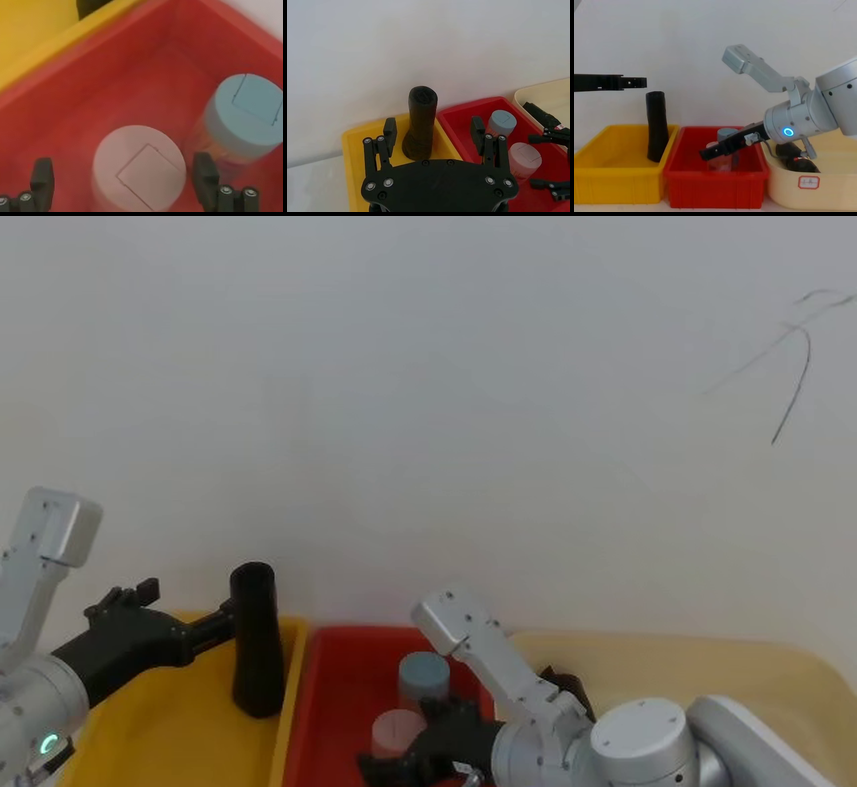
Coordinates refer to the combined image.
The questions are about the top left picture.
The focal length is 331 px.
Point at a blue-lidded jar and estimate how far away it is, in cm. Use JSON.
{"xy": [248, 112], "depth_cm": 19.5}
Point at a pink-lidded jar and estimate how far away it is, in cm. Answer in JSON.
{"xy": [137, 169], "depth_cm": 17.3}
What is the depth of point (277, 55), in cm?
24.1
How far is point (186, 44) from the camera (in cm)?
30.1
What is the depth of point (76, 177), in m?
0.25
